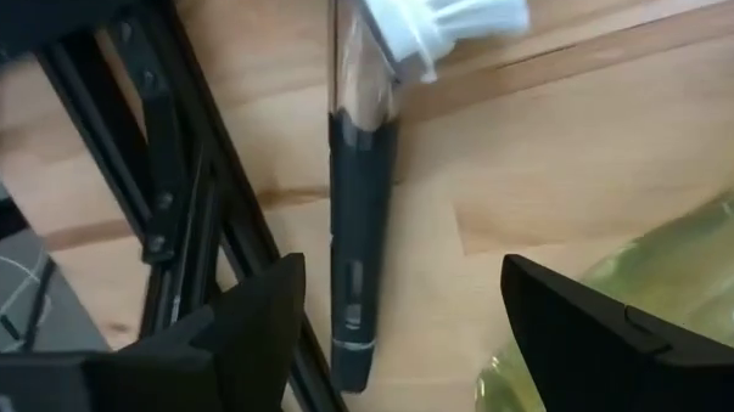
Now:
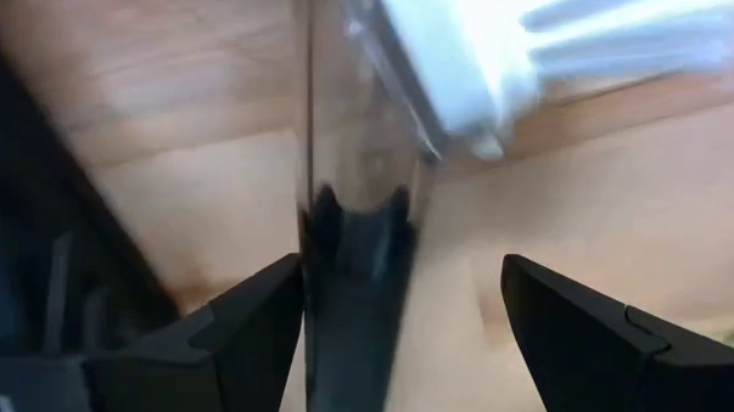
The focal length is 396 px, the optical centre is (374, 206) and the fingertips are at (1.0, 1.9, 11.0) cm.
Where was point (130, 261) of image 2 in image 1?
[235, 170]
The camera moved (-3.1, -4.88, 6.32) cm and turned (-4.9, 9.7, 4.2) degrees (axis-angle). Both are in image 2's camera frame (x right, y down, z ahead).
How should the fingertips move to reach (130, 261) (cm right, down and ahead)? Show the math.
In image 1: (235, 170)
Lens distortion: small
Without the rotation = (235, 170) rotated by (4.9, -9.7, -4.2) degrees = (148, 145)
Parallax in y = 145 - 261 = -116 px
Pixels from centre = 145 - 206 = -61 px
Depth = (focal length × move down - pixels from centre × move ahead) / parallax = (396 × (-4.88) - (-61) × 6.32) / (-116) = (-1932.48 - (-385.52)) / (-116) = -1546.96 / (-116) = 13.3 cm
Right of the camera = (x - centre x) × depth / focal length = (130 - 374) × 13.3 / 396 = -8.2 cm
Down from the camera = (y - centre y) × depth / focal length = (261 - 206) × 13.3 / 396 = 1.8 cm
From the fingertips = (right, down, depth) - fingertips = (-8.2, 1.8, 13.3) - (1.0, 1.9, 11.0) = (-9.2, -0.1, 2.3) cm
Would closing now pinch that exact spot? no
